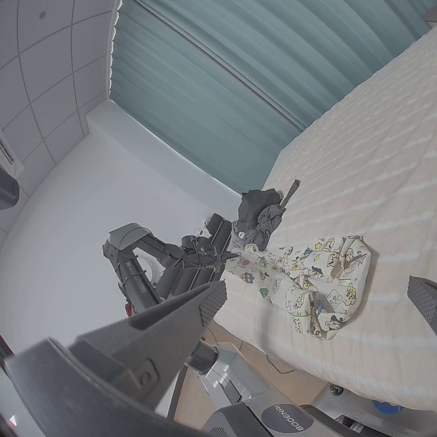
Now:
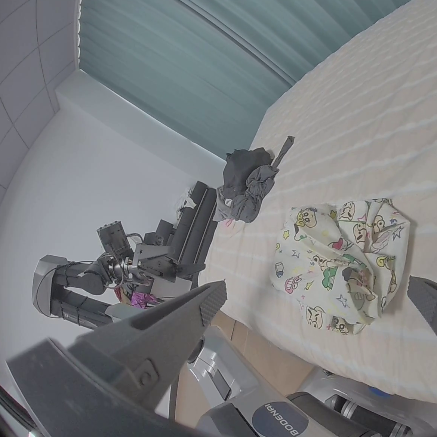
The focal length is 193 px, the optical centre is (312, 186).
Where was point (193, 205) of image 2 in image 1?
[208, 235]
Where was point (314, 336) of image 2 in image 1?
[300, 343]
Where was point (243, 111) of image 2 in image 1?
[259, 151]
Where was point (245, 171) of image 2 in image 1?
[257, 209]
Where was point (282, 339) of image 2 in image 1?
[276, 348]
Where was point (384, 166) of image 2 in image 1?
[362, 209]
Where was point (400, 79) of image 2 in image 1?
[383, 134]
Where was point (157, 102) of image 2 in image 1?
[181, 139]
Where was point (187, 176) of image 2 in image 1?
[204, 208]
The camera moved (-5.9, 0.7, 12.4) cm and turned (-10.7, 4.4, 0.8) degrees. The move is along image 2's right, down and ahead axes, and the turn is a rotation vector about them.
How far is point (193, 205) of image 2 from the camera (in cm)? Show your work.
Same point in image 1: (208, 235)
Lens distortion: too large to triangulate
Depth by eye ≈ 215.1 cm
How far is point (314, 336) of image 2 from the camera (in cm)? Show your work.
Same point in image 1: (300, 343)
Lens distortion: too large to triangulate
Depth by eye ≈ 31.5 cm
